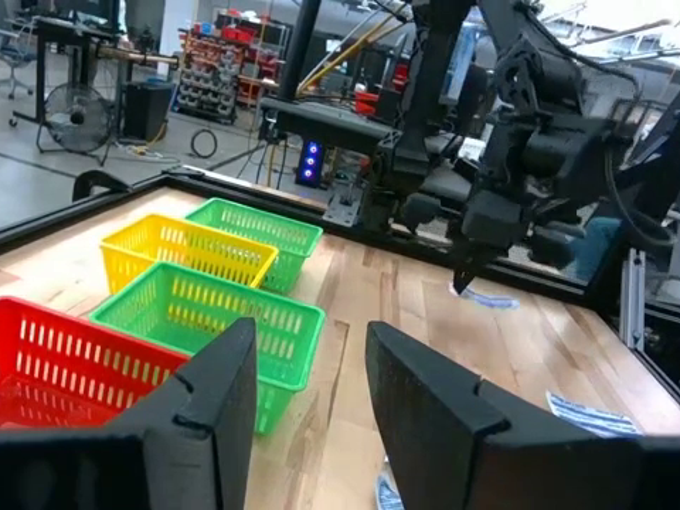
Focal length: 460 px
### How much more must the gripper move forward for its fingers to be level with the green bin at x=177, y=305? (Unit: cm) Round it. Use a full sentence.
The approach-axis offset between the TCP and the green bin at x=177, y=305 is 29 centimeters.

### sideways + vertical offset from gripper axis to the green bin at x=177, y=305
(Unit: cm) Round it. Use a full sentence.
In the end effector's frame, pointing the fingers straight at the green bin at x=177, y=305 calls for a shift of 10 centimeters to the left and 13 centimeters down.

